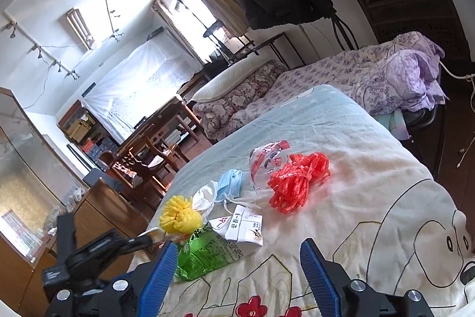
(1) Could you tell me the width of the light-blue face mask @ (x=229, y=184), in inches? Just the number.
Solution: 1.2
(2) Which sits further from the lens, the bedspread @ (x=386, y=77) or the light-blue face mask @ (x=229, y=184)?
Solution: bedspread
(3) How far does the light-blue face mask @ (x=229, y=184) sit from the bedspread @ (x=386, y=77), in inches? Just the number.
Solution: 21.9
